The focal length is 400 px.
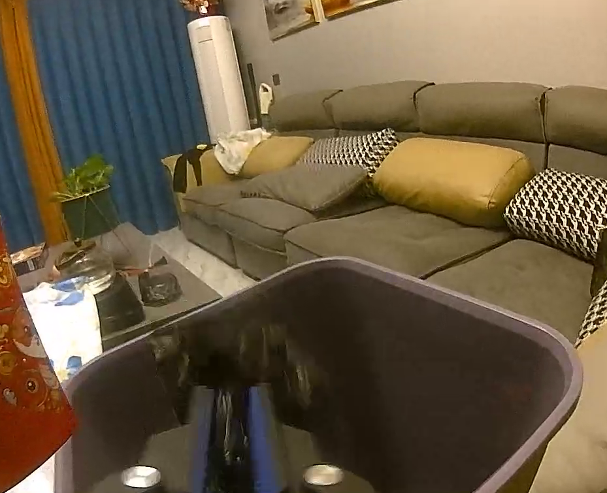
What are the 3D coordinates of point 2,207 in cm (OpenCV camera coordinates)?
(-227.6, -38.8, 248.8)

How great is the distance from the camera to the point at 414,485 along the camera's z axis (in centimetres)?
26.4

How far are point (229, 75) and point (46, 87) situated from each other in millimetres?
1466

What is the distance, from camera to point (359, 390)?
1.012 ft

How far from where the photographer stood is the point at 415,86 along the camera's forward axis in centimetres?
182.4

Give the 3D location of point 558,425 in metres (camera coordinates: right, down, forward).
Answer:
(0.096, 0.058, 0.115)

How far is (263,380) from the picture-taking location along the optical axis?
0.414ft

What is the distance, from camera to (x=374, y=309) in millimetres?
278

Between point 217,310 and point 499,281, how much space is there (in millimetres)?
862

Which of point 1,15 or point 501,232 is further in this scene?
point 1,15

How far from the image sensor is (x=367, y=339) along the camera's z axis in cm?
29.3

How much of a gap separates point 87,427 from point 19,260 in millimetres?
1626

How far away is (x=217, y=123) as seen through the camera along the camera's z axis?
3171mm

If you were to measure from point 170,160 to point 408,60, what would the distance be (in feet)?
5.565

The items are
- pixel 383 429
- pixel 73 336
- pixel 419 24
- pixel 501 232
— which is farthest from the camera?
pixel 419 24

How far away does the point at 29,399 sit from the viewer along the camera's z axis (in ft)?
0.325

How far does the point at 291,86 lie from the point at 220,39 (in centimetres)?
71.9

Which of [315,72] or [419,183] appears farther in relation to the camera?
[315,72]

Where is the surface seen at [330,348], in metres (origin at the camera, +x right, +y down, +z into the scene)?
(0.023, 0.080, 0.316)

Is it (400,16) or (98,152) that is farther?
(98,152)

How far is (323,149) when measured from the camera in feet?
6.926

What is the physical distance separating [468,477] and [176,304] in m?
0.880

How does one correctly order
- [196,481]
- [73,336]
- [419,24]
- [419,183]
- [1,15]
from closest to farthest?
[196,481]
[73,336]
[419,183]
[419,24]
[1,15]
